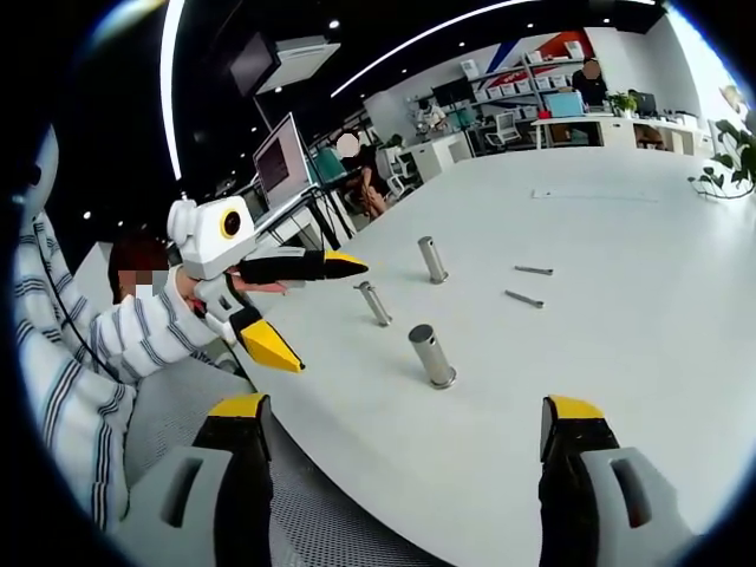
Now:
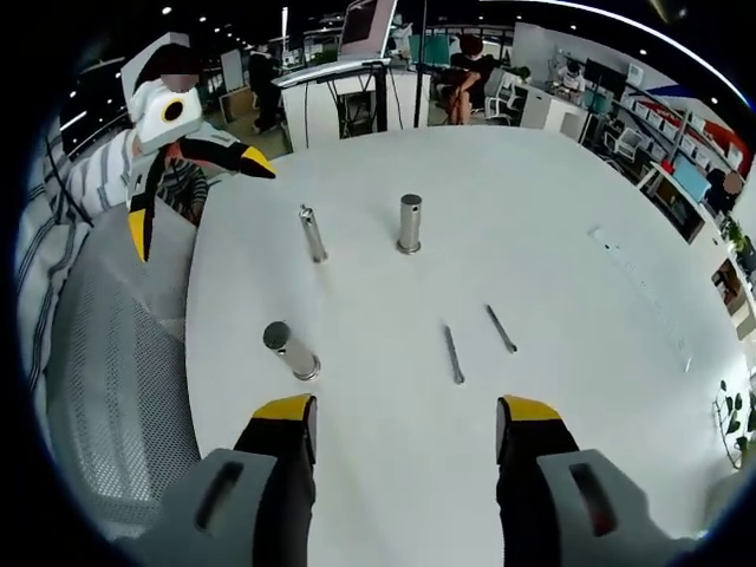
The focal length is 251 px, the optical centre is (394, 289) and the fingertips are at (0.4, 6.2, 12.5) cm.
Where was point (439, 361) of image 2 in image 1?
[519, 307]
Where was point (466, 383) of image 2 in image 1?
[544, 304]
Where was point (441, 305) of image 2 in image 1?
[490, 286]
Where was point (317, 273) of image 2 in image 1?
[392, 331]
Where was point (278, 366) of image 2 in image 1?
[421, 395]
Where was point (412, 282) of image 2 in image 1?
[462, 292]
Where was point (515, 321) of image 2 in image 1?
[538, 261]
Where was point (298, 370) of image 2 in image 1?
[440, 380]
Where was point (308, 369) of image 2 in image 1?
[448, 375]
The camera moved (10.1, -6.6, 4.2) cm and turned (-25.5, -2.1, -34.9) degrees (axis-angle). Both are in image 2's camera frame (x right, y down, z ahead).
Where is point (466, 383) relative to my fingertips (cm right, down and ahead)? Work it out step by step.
Match in image 1: (544, 304)
Lens distortion: too large to triangulate
Estimated depth: about 18.8 cm
Right of the camera: about 5.8 cm
Down from the camera: about 7.7 cm
Offset = (right, down, depth) - fingertips = (5.8, 7.7, 18.8) - (0.4, 6.2, 12.5) = (5.4, 1.5, 6.3) cm
Between the fingers? no
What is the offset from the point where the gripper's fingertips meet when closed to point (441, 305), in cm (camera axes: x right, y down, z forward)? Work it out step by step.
Match in image 1: (490, 286)
Lens distortion: small
Without the rotation = (490, 286) rotated by (25.5, 2.1, 34.9) degrees = (524, 239)
Shift in x = 524 - 441 = 83 px
Pixels from centre = 524 - 394 = 130 px
Depth = (focal length * move right - pixels from centre * move ahead) / shift = (251 * 10.1 - 130 * 4.2) / 83 = (2535.1 - 546) / 83 = 1989.1 / 83 = 24.0 cm
Right of the camera = (x - centre x) * depth / focal length = (441 - 394) * 24.0 / 251 = 4.5 cm
Down from the camera = (y - centre y) * depth / focal length = (305 - 289) * 24.0 / 251 = 1.5 cm
Offset = (right, down, depth) - fingertips = (4.5, 1.5, 24.0) - (0.4, 6.2, 12.5) = (4.1, -4.7, 11.5) cm
Between the fingers? no
